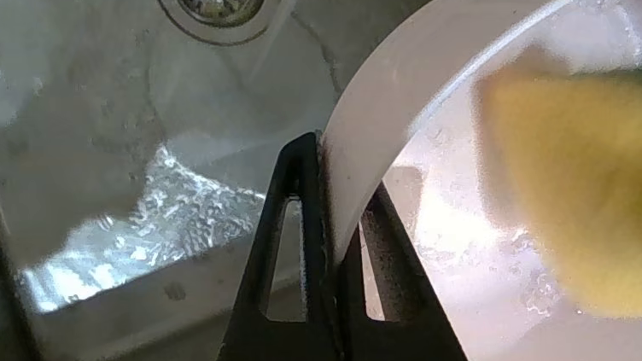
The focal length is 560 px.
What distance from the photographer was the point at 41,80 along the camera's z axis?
0.425 m

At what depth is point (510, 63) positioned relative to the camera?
6.49 inches

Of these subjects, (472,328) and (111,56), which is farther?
(111,56)

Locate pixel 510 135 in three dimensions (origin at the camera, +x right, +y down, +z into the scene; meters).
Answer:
(0.058, -0.014, 0.179)

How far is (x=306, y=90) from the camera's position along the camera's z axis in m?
0.508

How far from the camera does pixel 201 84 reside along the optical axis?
1.552ft

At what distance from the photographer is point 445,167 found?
182 millimetres

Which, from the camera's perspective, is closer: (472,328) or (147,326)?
(472,328)

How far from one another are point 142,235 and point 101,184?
0.174 feet

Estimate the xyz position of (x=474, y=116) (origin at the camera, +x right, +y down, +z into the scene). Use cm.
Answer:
(4.7, -2.0, 17.6)

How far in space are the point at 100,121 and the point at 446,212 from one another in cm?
33.9

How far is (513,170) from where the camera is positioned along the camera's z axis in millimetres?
185

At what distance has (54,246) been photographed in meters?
0.419

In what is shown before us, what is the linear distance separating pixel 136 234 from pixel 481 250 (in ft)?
1.047

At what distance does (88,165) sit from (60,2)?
5.37 inches

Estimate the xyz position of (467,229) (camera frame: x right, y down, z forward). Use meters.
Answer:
(0.049, 0.016, 0.193)

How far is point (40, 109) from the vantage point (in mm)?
423

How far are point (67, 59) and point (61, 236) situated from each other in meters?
0.144

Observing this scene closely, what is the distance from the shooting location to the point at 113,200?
17.19 inches

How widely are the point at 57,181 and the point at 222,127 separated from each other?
0.142 m
